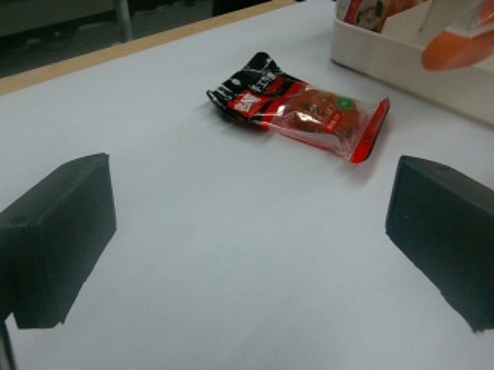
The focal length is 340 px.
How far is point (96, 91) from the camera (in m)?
0.34
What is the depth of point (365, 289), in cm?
19.7
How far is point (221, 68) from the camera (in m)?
0.39
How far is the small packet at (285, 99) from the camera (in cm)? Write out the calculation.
Actual span: about 15.1 cm
Endpoints: (230, 78), (377, 134)
Span in the image = sqrt((377 - 230)^2 + (134 - 78)^2) = 157 px
Depth = focal length * actual span / span in the image = 340 * 15.1 / 157 = 32.7 cm
